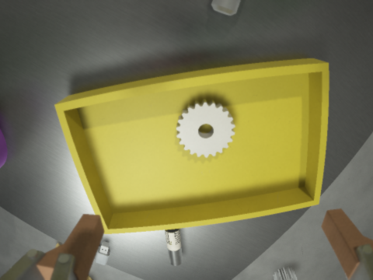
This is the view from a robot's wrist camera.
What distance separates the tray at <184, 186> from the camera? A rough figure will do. Roughly 22 cm
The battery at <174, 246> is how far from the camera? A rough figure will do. Roughly 23 cm
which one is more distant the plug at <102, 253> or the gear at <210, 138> The plug
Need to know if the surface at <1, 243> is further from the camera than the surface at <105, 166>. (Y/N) Y
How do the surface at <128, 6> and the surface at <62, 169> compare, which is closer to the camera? The surface at <128, 6>
